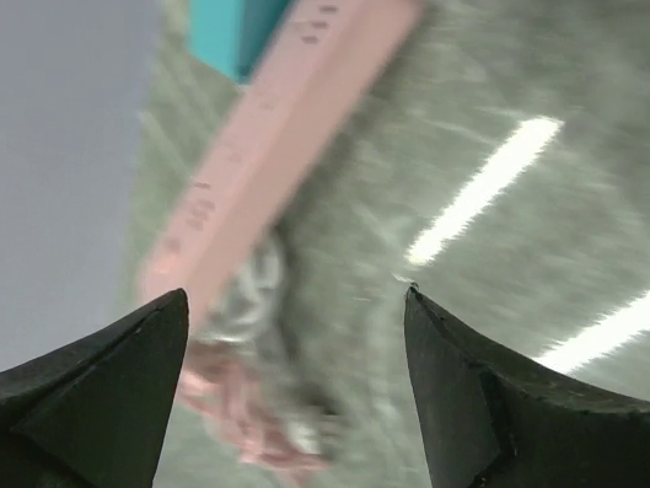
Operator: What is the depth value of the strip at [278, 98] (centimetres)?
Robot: 19.7
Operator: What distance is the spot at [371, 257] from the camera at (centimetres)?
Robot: 27.6
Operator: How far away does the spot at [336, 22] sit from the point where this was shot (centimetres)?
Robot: 18.0
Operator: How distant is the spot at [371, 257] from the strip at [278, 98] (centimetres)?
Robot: 11.3
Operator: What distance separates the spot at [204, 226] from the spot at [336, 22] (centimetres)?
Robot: 10.7
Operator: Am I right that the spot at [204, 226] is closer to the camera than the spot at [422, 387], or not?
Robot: nope
